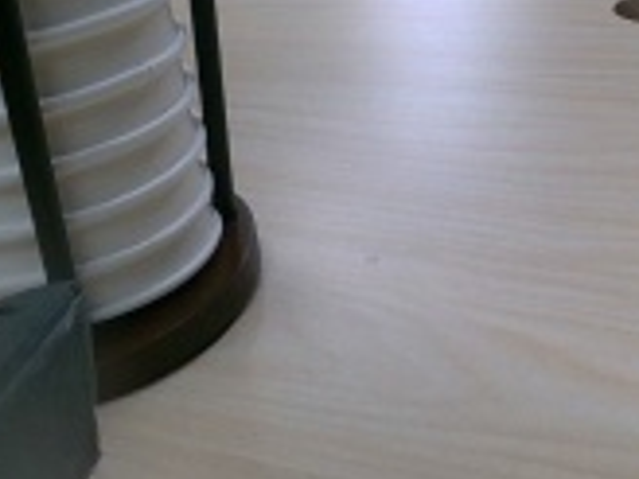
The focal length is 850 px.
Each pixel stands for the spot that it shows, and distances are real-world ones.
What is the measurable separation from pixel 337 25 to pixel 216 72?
0.22 meters

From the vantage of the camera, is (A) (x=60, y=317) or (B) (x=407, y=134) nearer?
(A) (x=60, y=317)

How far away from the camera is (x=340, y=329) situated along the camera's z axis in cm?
21.8

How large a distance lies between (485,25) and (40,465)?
362 millimetres

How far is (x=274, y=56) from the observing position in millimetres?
406

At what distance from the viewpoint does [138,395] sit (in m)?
0.21

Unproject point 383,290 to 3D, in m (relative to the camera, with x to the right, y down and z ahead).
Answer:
(0.018, 0.014, 0.231)

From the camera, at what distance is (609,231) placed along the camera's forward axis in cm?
24.0

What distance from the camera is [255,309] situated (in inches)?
9.13

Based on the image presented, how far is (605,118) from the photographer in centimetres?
30.3

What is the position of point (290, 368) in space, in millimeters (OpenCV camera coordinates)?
(-7, 32, 208)

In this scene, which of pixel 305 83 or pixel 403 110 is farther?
pixel 305 83

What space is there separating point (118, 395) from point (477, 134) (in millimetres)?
164

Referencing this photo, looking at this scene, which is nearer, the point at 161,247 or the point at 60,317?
the point at 60,317

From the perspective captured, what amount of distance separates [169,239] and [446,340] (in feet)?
0.24

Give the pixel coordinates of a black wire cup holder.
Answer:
[95,294]

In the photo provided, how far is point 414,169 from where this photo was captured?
0.29m

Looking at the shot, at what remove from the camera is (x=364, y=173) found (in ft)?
0.96
